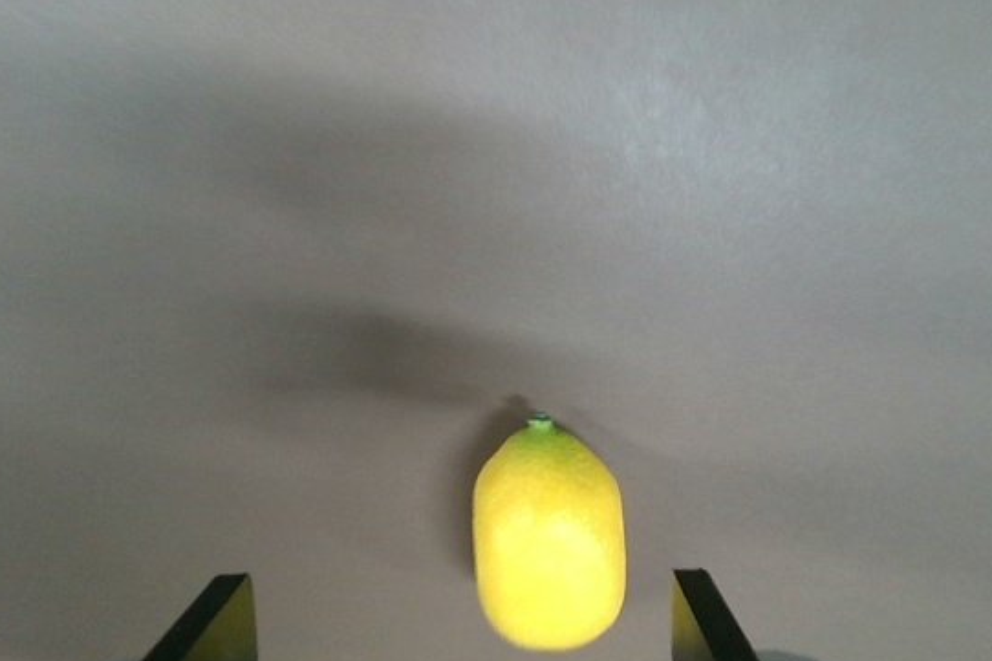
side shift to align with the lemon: 24 mm right
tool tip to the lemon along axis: 71 mm
